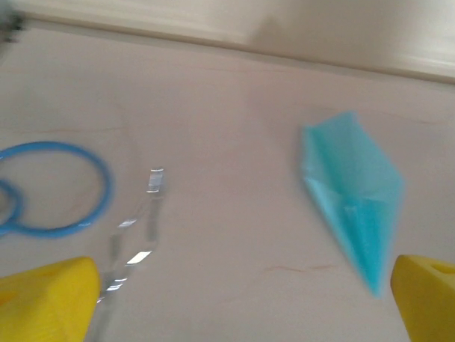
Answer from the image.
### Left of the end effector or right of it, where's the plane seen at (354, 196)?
right

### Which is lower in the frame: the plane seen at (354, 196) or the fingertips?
the fingertips

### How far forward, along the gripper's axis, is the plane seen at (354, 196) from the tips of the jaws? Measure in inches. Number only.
8.4

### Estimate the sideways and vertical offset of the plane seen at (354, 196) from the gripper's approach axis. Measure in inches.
5.0 to the right, 4.2 down

